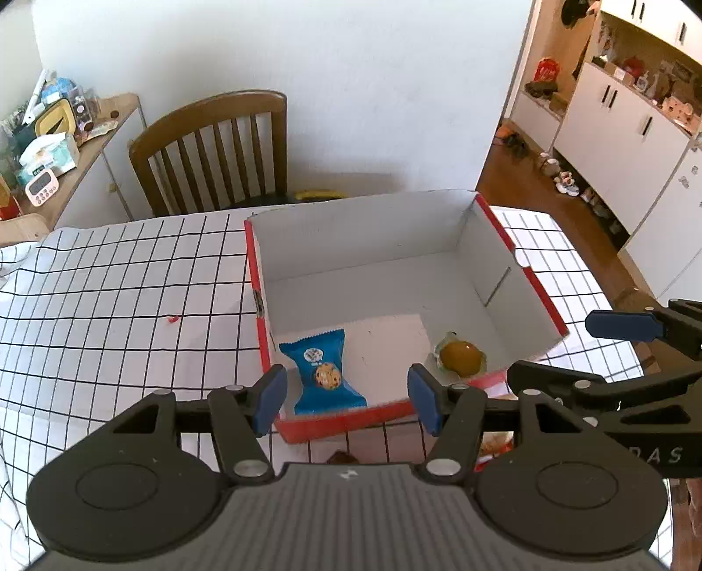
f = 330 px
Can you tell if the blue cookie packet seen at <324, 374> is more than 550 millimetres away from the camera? no
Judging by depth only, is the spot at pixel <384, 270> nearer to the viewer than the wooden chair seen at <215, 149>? yes
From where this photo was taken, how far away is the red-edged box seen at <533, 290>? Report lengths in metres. 0.302 metres
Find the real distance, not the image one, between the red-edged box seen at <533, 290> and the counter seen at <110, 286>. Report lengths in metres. 0.542 metres
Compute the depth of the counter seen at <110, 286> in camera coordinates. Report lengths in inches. 15.1 inches
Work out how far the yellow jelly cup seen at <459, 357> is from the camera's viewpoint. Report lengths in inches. 13.0 inches
